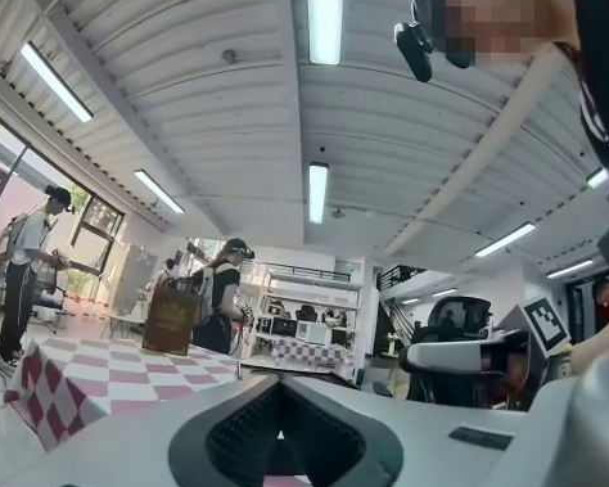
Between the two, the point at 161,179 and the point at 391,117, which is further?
the point at 161,179

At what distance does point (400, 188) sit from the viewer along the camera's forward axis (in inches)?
105.03

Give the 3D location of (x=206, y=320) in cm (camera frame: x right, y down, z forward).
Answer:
(-66.6, 51.2, 114.0)

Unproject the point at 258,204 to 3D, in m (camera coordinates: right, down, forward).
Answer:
(-0.828, -0.724, 3.523)

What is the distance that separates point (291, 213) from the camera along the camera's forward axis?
143.95 inches

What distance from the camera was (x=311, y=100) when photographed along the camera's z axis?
173.9 centimetres

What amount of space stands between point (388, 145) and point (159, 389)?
2627 millimetres

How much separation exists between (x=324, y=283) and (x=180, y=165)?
11.157ft

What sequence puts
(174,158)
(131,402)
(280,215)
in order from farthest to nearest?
(280,215), (174,158), (131,402)

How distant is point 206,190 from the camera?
325.9cm

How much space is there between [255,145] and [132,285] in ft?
12.42

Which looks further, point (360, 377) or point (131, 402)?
point (360, 377)

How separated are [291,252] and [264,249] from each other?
0.66 meters

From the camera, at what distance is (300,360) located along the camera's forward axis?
1.95 meters

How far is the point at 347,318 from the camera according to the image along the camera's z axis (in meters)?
3.90

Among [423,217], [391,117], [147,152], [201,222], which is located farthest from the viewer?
[201,222]

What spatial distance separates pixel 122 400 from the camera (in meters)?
0.17

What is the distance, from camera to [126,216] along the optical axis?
3340mm

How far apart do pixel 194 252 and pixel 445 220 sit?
18.747ft

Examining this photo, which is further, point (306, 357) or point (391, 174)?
point (391, 174)

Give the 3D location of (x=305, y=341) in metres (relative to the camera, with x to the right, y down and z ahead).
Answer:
(0.024, 1.168, 2.136)

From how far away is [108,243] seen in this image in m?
3.05

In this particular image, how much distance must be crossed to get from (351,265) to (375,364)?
2.67 metres
